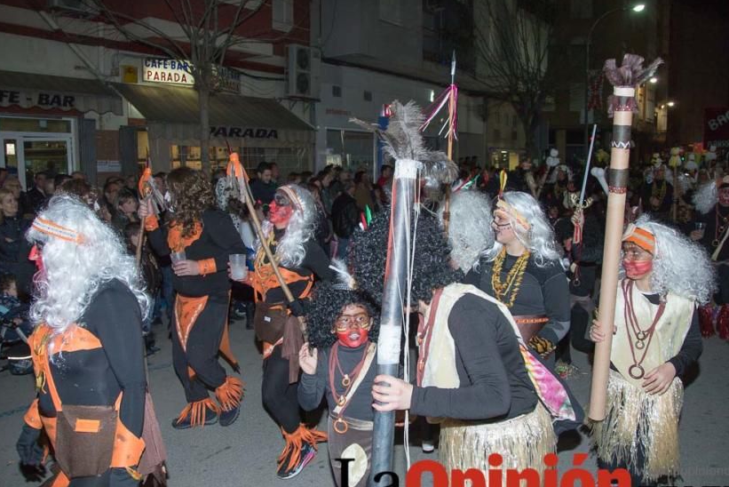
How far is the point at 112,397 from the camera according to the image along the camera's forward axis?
2.57 m

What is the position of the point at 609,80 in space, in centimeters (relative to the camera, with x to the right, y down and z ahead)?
(112, -74, 267)

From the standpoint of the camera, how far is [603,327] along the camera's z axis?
2677 millimetres

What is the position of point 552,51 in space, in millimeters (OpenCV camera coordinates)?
(8795, -8944, 27335)

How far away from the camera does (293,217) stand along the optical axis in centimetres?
457

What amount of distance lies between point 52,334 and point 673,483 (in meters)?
3.37

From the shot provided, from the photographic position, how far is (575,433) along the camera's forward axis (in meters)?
4.81

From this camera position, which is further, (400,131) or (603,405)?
(603,405)

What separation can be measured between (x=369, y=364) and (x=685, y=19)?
229ft

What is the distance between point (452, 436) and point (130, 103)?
12.6m

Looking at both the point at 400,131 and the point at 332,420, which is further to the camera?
the point at 332,420

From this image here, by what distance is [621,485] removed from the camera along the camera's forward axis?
10.9 ft

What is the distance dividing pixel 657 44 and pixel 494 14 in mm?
34348

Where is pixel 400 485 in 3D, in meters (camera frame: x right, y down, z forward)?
(0.26, 1.75, 4.32)

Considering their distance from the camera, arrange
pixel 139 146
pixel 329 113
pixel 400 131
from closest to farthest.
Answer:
1. pixel 400 131
2. pixel 139 146
3. pixel 329 113

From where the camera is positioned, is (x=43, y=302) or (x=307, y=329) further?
(x=307, y=329)

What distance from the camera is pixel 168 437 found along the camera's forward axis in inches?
191

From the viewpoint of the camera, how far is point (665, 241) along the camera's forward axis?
3.38 m

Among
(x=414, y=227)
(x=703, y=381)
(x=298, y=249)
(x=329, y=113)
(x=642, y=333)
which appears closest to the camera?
(x=414, y=227)

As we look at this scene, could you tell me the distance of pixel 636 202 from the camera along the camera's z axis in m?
10.8

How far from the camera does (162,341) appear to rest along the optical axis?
296 inches

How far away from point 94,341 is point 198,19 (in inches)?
508

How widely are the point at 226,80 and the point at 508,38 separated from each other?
1391cm
